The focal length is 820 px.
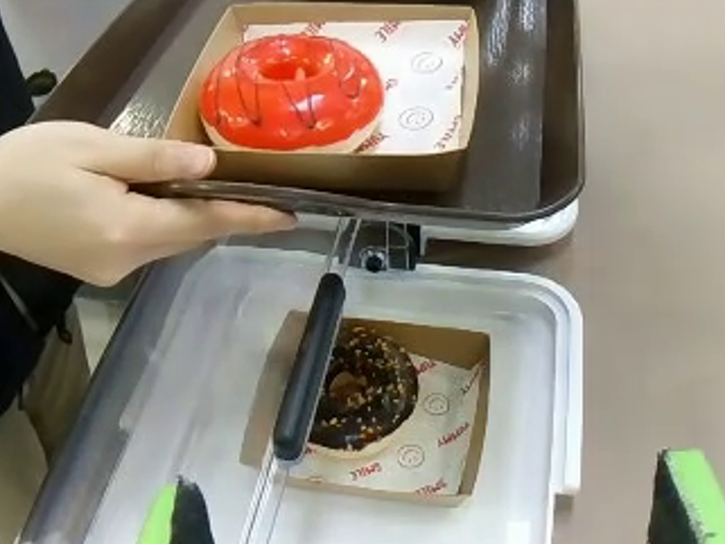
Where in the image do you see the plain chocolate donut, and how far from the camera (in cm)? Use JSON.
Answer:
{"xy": [362, 384], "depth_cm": 52.7}

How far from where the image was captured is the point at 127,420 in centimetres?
52.9

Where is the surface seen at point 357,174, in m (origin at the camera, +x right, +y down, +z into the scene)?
(-0.002, -0.046, 0.389)

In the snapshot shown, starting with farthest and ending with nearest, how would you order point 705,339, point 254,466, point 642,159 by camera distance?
point 642,159, point 705,339, point 254,466

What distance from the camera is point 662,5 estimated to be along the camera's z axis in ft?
3.14

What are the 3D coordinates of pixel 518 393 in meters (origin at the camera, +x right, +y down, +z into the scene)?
(0.106, 0.084, 0.549)

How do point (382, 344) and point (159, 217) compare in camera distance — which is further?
point (382, 344)

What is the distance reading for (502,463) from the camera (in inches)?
20.21

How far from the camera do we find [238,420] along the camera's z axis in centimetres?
54.1

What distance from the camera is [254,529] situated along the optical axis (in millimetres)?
488

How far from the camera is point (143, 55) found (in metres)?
0.51

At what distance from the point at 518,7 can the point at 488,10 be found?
0.02 metres

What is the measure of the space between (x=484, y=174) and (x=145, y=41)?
0.833ft

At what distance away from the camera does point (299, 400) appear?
1.055ft

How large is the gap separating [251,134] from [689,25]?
0.73m

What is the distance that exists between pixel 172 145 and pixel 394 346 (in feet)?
0.81

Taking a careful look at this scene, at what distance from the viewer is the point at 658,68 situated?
851 mm

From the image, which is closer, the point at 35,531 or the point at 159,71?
the point at 35,531
